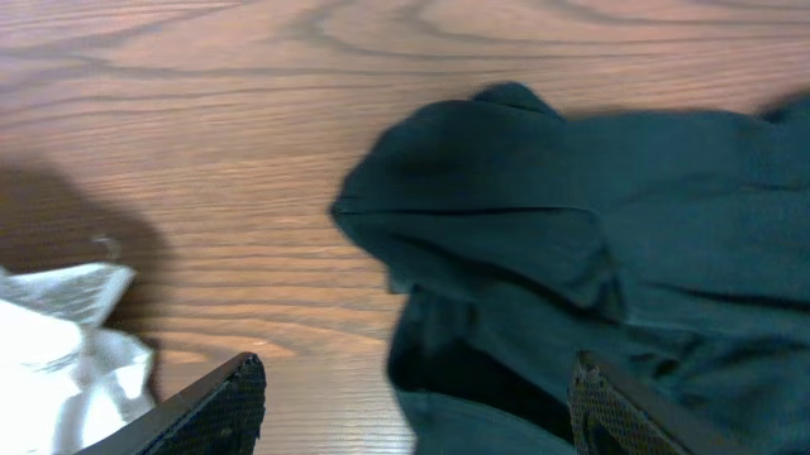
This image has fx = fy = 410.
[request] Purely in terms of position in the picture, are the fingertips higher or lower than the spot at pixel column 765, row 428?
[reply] Higher.
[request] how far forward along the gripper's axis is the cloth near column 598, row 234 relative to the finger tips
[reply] 16.7 cm.
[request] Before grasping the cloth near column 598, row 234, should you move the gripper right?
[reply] Yes.
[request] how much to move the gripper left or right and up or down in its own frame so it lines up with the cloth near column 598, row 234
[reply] 12.4 cm to the right, then 4.9 cm down.
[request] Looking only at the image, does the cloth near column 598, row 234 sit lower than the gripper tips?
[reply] No.
